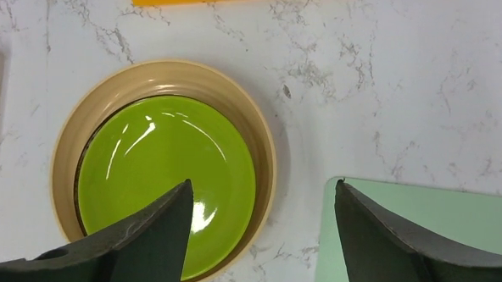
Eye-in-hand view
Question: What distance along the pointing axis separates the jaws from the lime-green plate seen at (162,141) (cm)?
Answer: 10.8

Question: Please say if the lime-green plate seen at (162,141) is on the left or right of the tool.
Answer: left

